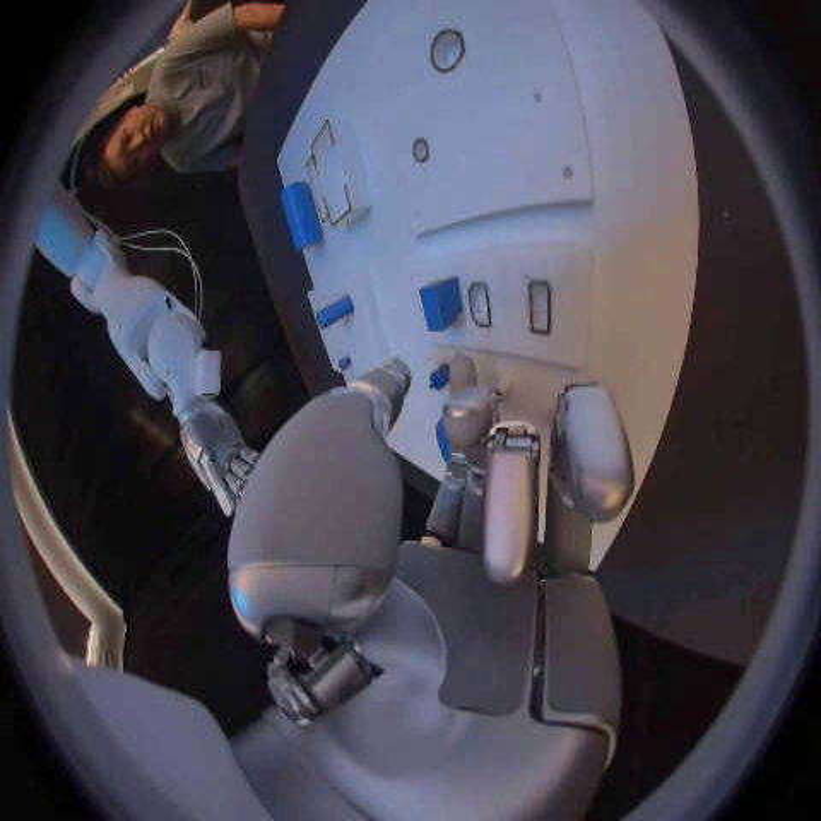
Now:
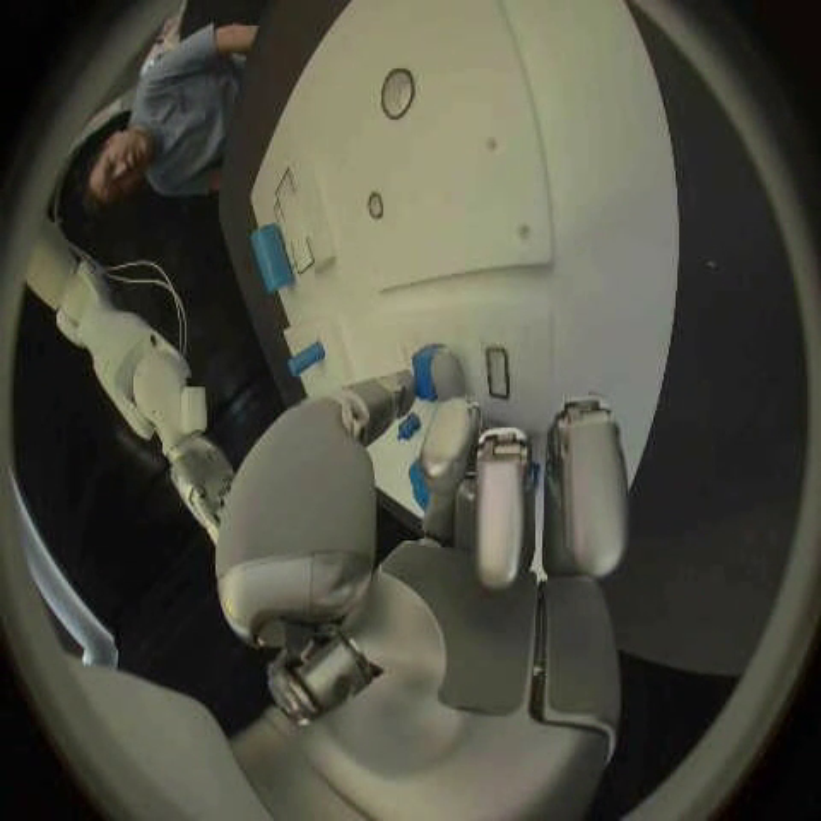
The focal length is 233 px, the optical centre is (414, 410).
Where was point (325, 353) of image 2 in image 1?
[354, 306]
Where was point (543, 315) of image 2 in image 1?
[583, 251]
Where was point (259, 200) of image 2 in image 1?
[286, 163]
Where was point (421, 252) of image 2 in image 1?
[466, 191]
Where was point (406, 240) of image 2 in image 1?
[451, 181]
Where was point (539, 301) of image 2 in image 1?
[579, 238]
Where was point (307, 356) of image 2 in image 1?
[333, 311]
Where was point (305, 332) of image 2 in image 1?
[333, 287]
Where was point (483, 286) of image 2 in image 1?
[525, 225]
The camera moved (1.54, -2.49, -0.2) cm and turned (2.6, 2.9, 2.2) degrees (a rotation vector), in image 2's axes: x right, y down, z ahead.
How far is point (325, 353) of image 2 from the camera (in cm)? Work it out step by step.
Match in image 1: (354, 306)
Lens distortion: too large to triangulate
Estimated depth ≈ 23.7 cm
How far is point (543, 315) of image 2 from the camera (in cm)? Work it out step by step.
Match in image 1: (583, 251)
Lens distortion: too large to triangulate
Estimated depth ≈ 9.1 cm
